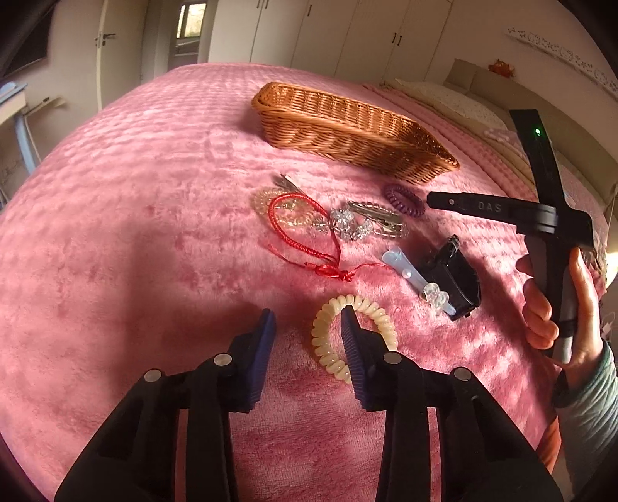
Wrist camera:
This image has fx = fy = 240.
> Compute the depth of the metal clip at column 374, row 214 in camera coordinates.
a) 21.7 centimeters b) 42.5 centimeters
a)
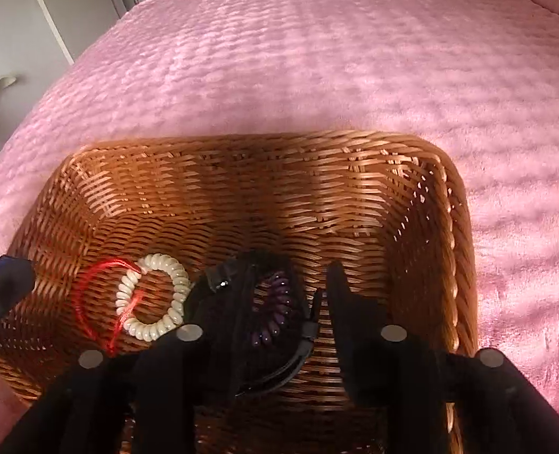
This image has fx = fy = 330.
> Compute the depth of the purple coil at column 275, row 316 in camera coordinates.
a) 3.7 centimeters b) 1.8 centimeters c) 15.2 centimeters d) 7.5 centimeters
c)
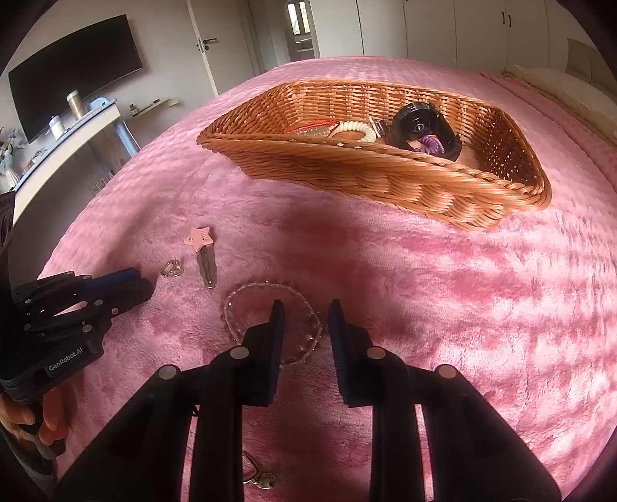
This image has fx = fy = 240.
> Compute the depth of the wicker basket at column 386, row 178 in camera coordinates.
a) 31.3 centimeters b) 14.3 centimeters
b)
